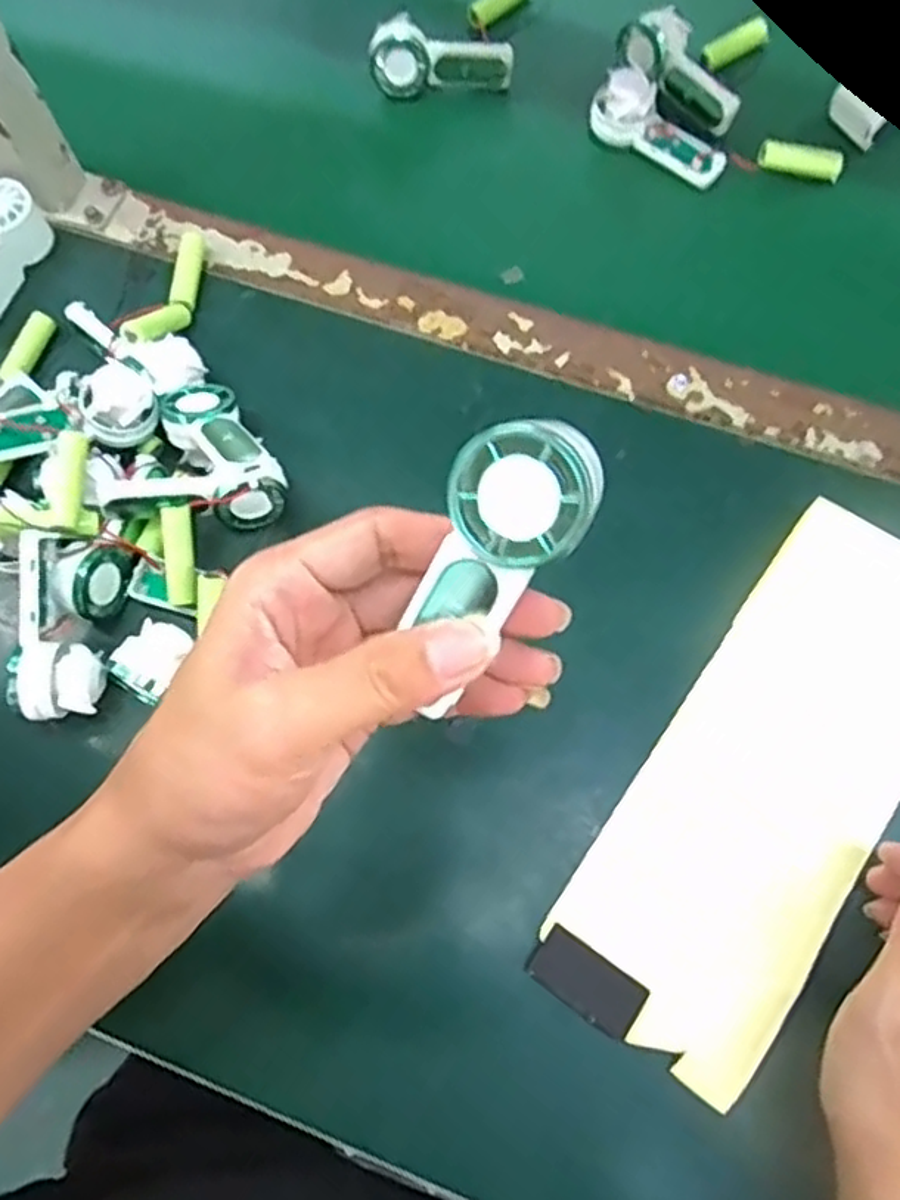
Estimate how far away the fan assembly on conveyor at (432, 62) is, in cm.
57.2
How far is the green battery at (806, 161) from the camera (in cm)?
53.9
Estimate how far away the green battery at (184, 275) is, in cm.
52.4
